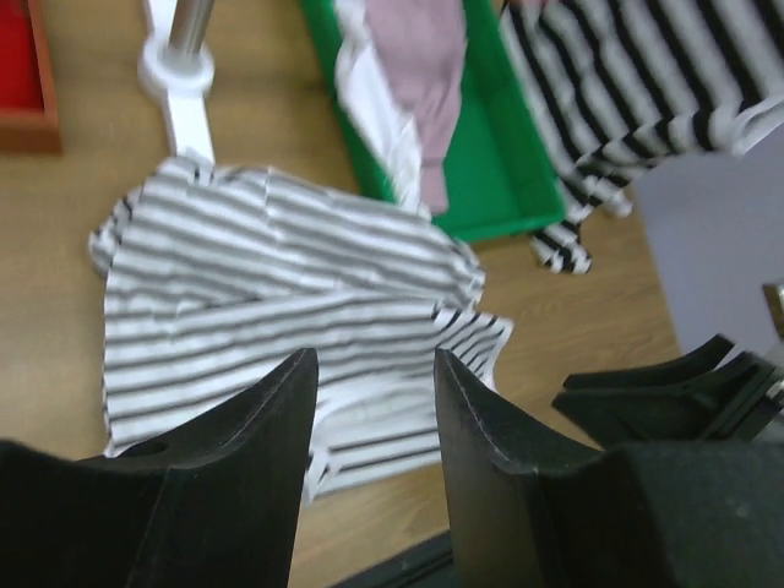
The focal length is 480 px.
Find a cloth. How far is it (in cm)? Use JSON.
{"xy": [235, 268], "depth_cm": 37.9}
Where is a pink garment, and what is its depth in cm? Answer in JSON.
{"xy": [418, 33], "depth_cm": 53.9}
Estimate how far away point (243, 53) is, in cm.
46.8
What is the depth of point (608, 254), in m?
0.703
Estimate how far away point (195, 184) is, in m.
0.360
